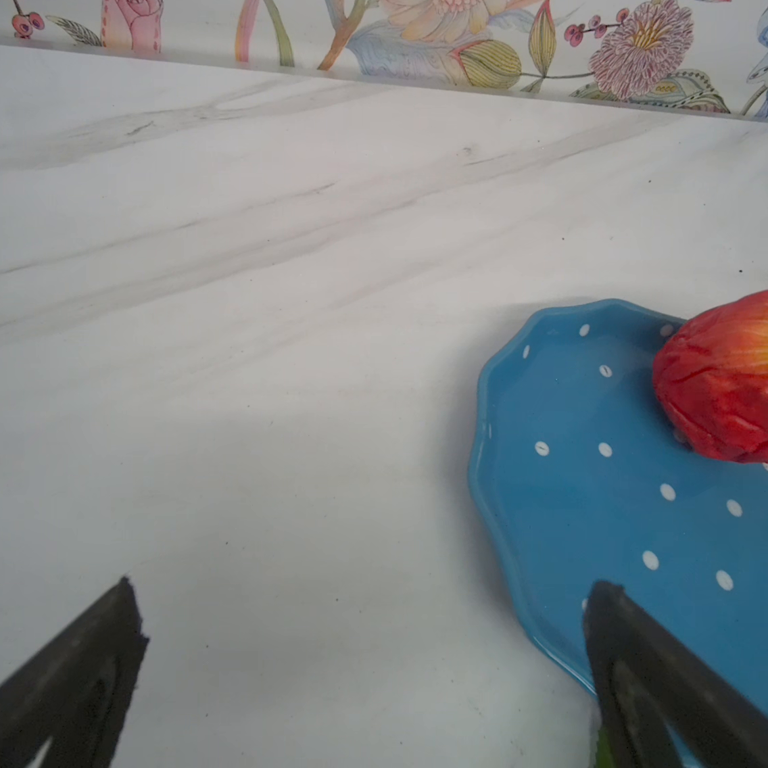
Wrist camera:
<question>After a 12 centimetres push forward along its pointing axis, is the end effector still shy of the apple?</question>
<answer>No</answer>
<question>Where along the depth axis is the fruit bowl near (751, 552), counting from the camera?</question>
<answer>20.4 centimetres</answer>
<question>left or right of the jaws: the fruit bowl</question>
<answer>Right</answer>
